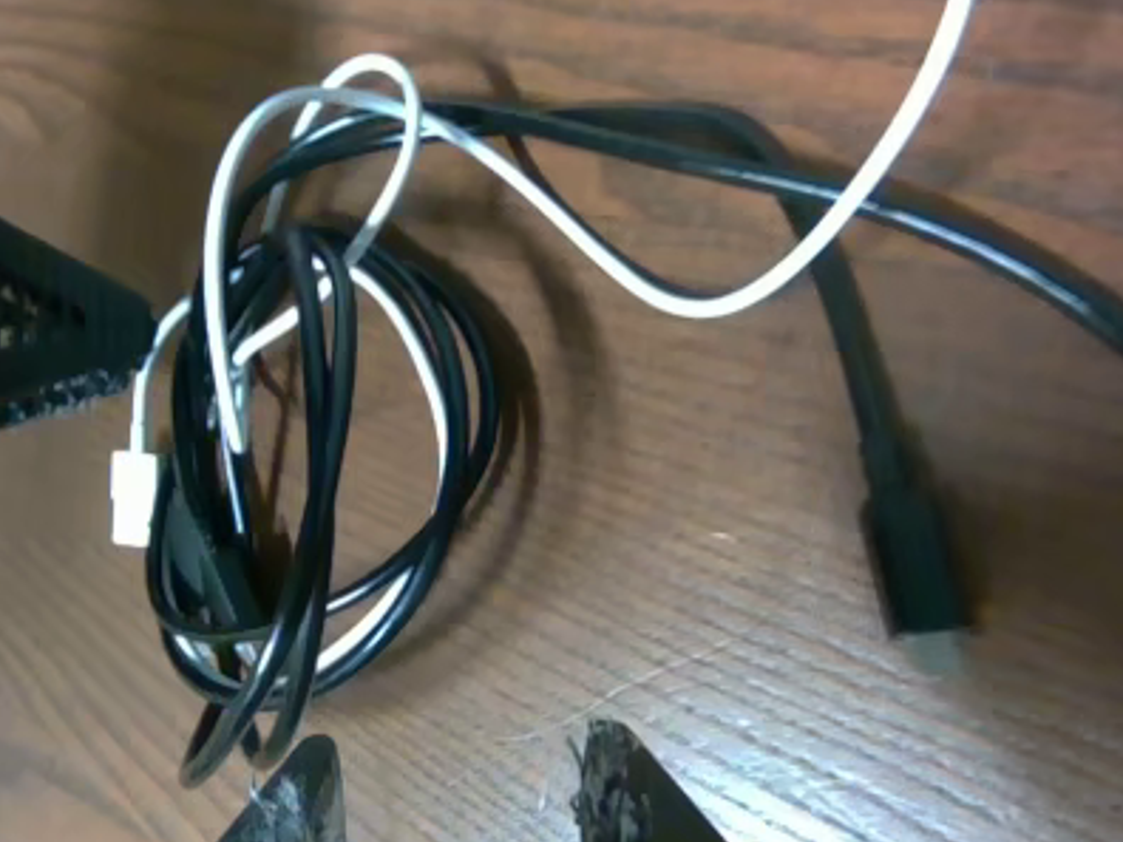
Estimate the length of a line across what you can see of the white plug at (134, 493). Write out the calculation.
True span ~ 2.6 cm
Endpoints: (134, 452), (134, 545)
Apparent span = 545 - 452 = 93 px
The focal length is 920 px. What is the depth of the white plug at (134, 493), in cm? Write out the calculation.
Distance from the camera = focal length * true span / apparent span = 920 * 2.6 / 93 = 25.7 cm
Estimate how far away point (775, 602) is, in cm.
15.4
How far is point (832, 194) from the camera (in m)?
0.150
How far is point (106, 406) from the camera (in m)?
0.286
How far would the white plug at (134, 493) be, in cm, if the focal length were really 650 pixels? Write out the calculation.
Distance from the camera = focal length * true span / apparent span = 650 * 2.6 / 93 = 18.2 cm
